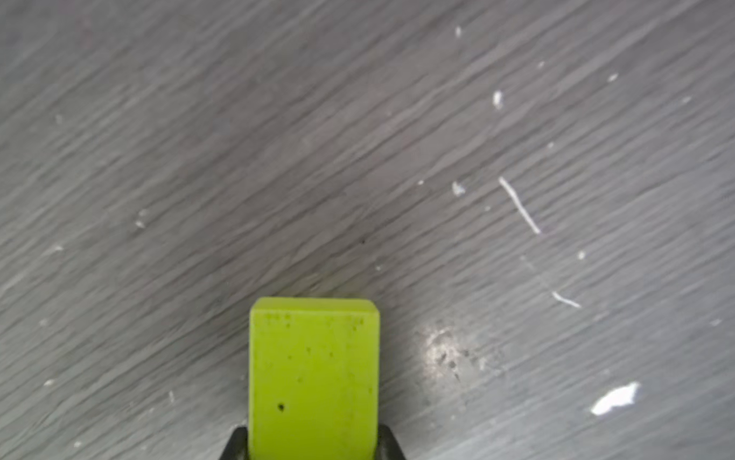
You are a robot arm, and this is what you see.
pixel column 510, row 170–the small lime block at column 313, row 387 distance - 7 cm
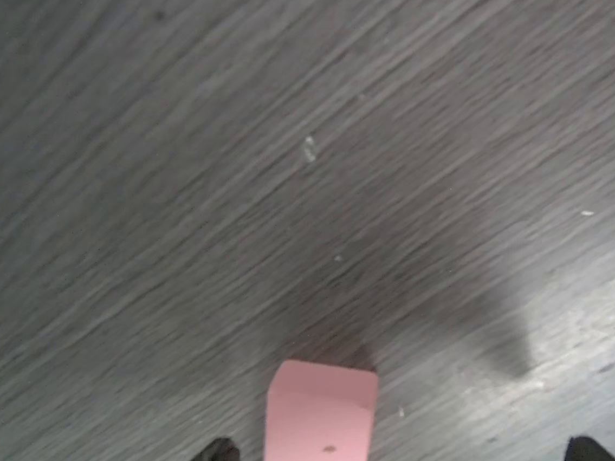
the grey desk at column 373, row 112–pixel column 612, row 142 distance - 6 cm
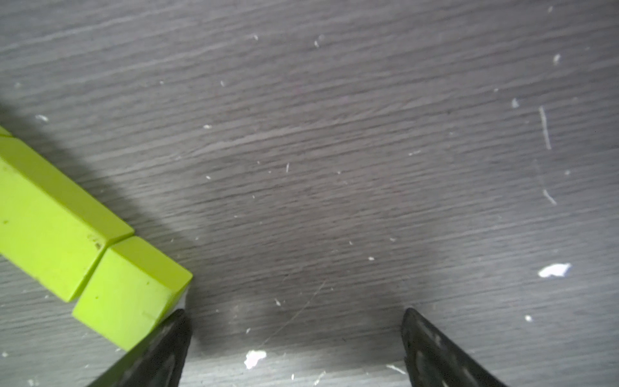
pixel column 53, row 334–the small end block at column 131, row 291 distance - 6 cm
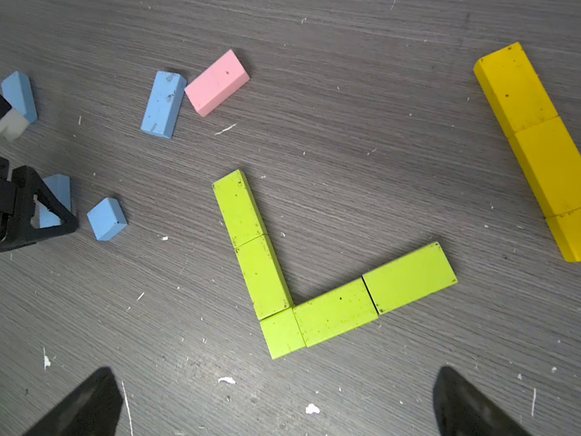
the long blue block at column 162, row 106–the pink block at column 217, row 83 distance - 6 cm
